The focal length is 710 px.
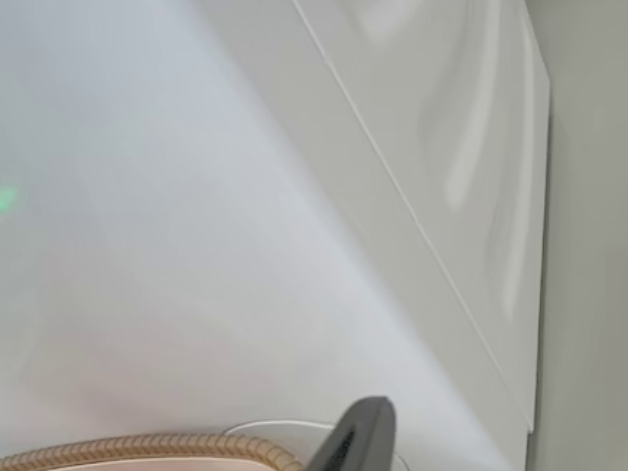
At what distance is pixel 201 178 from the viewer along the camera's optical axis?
0.830ft

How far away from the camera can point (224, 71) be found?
0.729 feet

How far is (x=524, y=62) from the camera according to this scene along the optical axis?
0.585m

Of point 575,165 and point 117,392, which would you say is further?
point 575,165

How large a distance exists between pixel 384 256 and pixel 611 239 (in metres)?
0.300

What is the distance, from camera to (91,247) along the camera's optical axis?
11.51 inches

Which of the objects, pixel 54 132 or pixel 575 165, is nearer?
pixel 54 132

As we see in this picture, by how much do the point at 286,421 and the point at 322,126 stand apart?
164 mm

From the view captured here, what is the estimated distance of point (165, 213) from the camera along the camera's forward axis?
0.269m

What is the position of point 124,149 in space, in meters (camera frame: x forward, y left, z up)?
(0.252, 0.057, 0.025)

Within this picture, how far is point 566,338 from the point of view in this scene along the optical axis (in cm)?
46.1

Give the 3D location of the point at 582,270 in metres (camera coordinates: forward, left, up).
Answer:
(0.498, -0.192, -0.022)

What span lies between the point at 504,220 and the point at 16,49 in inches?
11.05

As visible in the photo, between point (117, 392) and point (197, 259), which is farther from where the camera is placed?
point (117, 392)

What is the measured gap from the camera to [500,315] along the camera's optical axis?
1.288ft

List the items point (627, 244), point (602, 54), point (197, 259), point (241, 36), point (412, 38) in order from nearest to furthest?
point (241, 36), point (197, 259), point (412, 38), point (627, 244), point (602, 54)

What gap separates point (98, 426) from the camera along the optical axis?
398 millimetres

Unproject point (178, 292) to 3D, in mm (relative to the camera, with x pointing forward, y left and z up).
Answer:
(301, 52, -23)

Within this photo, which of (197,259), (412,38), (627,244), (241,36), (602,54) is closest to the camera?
(241,36)

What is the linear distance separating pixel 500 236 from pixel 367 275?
7.00 inches

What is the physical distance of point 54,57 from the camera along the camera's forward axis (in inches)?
9.19

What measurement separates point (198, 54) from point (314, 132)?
0.046 meters

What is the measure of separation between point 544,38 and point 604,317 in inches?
15.75
